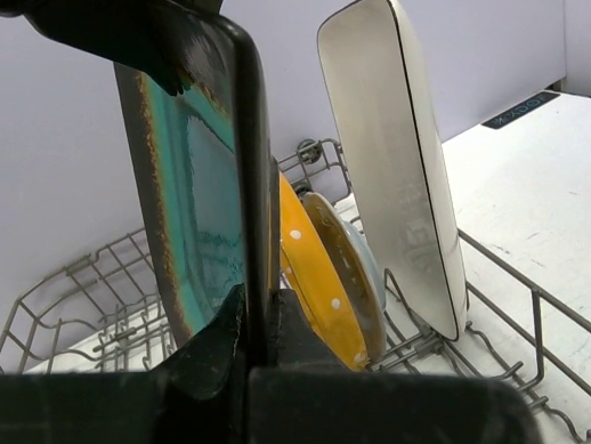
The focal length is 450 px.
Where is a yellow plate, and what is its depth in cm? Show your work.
Position in the image: (307, 266)
Endpoints: (291, 286), (332, 265)
Size in pixels = sqrt((332 - 291)^2 + (286 - 265)^2) = 46 px
Real size ≈ 2.8 cm
Distance = focal length * real size / size in pixels = 450 * 2.8 / 46 = 27.4 cm
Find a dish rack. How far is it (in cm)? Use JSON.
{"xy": [91, 317], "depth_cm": 58.1}
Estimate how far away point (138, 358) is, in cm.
50.3
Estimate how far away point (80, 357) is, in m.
0.55
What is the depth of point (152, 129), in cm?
21.4
